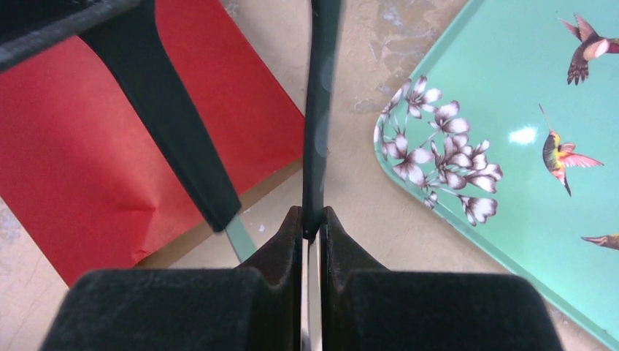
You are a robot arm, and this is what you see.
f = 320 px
Between the point at (26, 41) and the point at (587, 144), the object deeper in the scene is the point at (587, 144).
The z-distance from the camera to the point at (317, 211) is 13.1 centimetres.
The point at (404, 322) sits 3.1 centimetres from the camera.
The point at (523, 198) and the point at (317, 211) are 23.7 centimetres apart.
Looking through the camera, the point at (292, 171) is about 29.4 centimetres away.
From the point at (587, 144) to the point at (577, 131) it is 1.4 centimetres.
From the look of it, the point at (577, 131) is 27.7 centimetres from the camera.
